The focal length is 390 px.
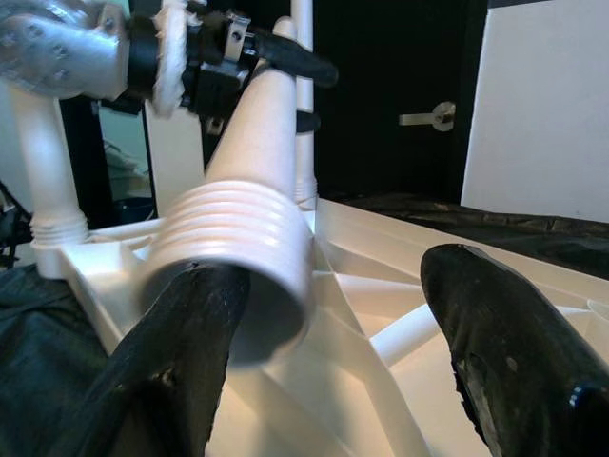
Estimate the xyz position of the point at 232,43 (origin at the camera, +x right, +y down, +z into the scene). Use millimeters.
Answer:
(-44, -111, 232)

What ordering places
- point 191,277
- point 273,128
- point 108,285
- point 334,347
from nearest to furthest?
point 191,277, point 273,128, point 334,347, point 108,285

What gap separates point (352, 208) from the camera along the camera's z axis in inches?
22.37

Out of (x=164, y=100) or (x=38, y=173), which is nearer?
(x=164, y=100)

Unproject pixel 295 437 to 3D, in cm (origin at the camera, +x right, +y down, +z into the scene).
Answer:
(-0.5, 10.5, 18.7)

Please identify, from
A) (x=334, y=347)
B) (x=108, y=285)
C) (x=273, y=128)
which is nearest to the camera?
(x=273, y=128)

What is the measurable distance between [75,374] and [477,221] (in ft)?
1.796

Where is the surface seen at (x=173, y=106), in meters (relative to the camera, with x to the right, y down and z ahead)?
(-0.082, -0.074, 0.238)

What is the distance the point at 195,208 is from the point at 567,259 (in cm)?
49.7

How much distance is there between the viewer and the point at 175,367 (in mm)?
61

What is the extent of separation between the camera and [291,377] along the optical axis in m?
0.227

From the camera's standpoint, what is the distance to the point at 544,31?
2.157 ft

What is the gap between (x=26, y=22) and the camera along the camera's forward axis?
190 mm

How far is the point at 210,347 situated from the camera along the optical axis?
0.235 ft

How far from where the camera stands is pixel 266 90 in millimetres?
213

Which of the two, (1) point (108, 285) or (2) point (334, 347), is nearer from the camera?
(2) point (334, 347)

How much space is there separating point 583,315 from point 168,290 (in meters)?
0.322

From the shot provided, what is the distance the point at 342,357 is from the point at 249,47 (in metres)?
0.207

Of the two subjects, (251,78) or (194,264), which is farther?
(251,78)

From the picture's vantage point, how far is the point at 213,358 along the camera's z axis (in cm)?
7.4

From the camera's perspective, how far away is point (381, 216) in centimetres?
53.1
